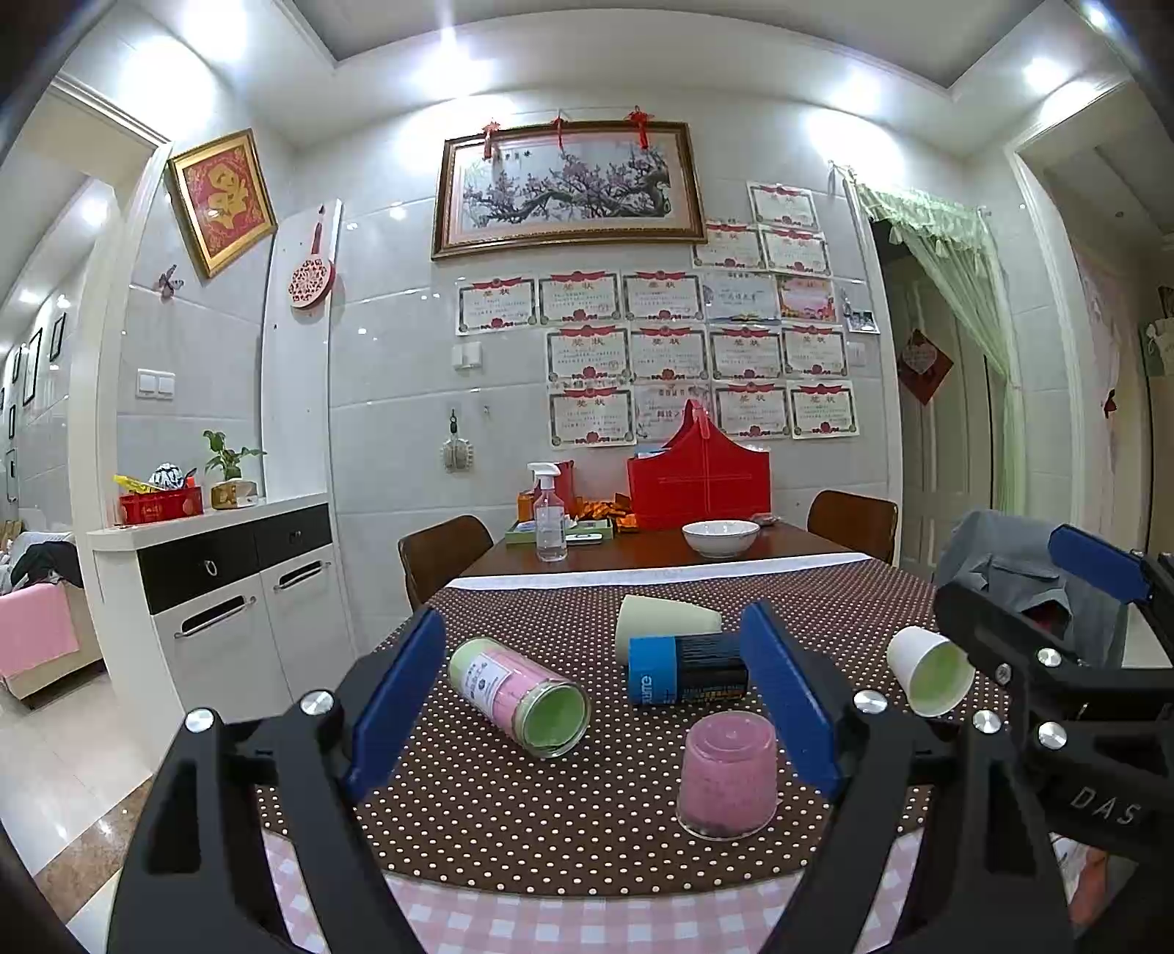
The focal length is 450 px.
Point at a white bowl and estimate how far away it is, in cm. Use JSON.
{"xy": [715, 538], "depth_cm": 89.6}
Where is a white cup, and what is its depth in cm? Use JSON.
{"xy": [935, 674], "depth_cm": 29.9}
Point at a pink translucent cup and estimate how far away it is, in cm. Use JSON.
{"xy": [727, 800], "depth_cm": 21.4}
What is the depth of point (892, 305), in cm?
206.8
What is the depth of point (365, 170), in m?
1.379
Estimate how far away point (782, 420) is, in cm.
146.2
